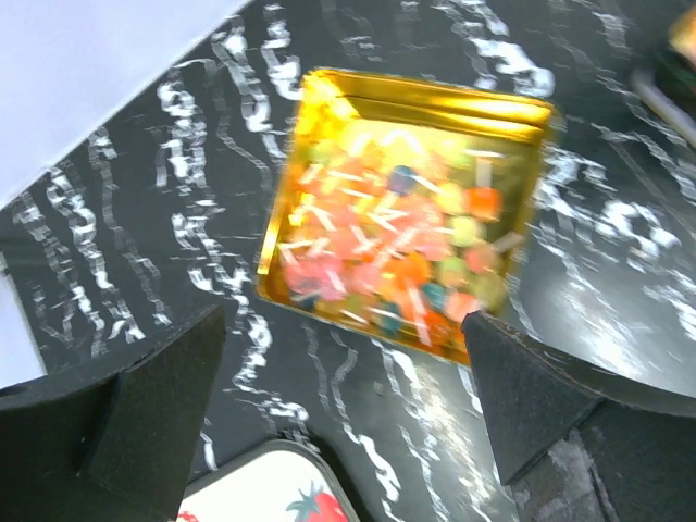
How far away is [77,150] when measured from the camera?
43.0 centimetres

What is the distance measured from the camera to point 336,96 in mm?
317

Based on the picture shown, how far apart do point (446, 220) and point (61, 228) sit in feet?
1.28

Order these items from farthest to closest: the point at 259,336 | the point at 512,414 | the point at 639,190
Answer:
the point at 259,336
the point at 639,190
the point at 512,414

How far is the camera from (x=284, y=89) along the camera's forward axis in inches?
14.22

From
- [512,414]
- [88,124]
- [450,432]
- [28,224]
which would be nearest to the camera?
[512,414]

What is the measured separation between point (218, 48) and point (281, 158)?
12.4 cm

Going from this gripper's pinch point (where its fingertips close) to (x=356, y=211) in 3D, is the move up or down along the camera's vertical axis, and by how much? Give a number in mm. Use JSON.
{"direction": "up", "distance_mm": 60}

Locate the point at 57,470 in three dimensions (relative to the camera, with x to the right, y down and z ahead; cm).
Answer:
(-4.5, 3.2, 6.5)

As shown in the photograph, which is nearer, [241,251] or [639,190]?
[639,190]

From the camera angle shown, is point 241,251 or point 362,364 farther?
point 241,251

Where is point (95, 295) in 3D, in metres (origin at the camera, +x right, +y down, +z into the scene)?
(-0.253, 0.030, 0.419)

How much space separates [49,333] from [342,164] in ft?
1.17

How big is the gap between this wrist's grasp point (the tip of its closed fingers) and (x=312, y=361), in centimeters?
21.0

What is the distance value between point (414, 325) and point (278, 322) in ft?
0.39

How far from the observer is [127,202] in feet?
1.34

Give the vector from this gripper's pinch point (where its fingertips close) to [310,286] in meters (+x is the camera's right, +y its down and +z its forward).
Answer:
(-0.028, -0.003, 0.171)

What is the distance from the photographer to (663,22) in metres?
0.28

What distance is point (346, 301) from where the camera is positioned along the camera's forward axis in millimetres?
321

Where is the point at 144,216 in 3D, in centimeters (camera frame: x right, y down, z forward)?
(-19.6, -4.6, 40.3)

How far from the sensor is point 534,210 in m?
0.30

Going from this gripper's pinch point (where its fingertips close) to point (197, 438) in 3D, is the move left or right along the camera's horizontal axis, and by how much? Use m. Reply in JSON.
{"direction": "left", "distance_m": 0.044}

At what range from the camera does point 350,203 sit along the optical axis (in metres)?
0.32

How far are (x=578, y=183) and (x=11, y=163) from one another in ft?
1.67

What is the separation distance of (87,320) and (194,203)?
0.550ft

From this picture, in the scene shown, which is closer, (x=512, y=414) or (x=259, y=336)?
(x=512, y=414)

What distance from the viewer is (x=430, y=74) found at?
32.4 cm
